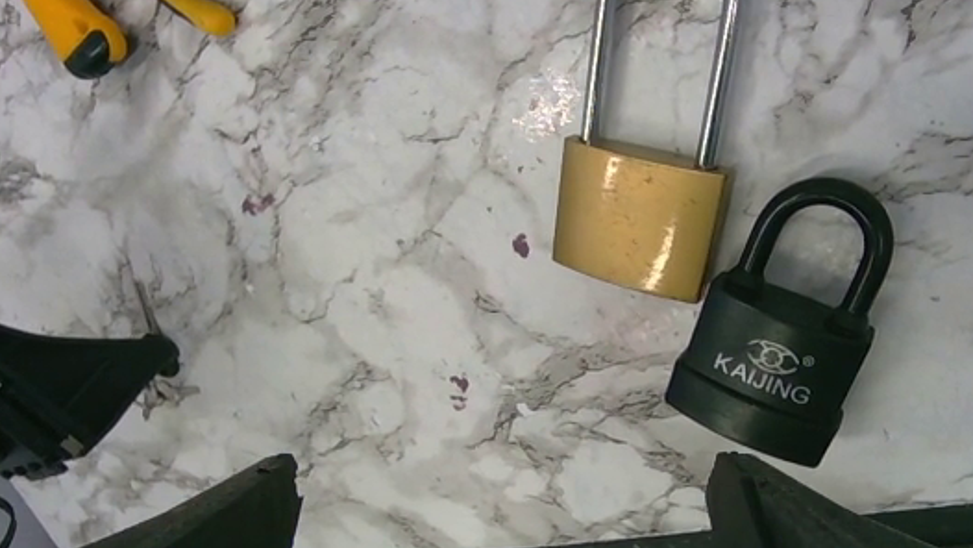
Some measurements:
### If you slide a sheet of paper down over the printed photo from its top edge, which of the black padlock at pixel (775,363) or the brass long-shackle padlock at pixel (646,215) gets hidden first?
the brass long-shackle padlock

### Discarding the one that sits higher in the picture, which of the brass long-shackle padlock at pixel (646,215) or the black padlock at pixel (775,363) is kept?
the black padlock

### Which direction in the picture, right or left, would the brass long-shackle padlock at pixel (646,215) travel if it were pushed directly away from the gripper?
right

